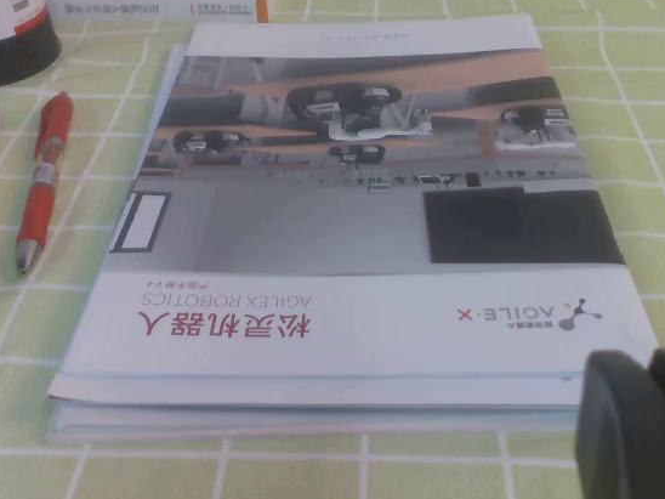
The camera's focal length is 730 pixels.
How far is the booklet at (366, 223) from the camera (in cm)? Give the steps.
Actual size ≈ 21.1 cm
Endpoints: (115, 231), (605, 216)
Size in pixels = √((605 - 115)² + (231 - 216)²) = 490 px
Depth = focal length · actual size / size in pixels = 730 · 21.1 / 490 = 31.4 cm
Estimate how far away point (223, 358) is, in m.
0.267
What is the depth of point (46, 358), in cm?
28.1
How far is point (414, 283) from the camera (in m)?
0.292
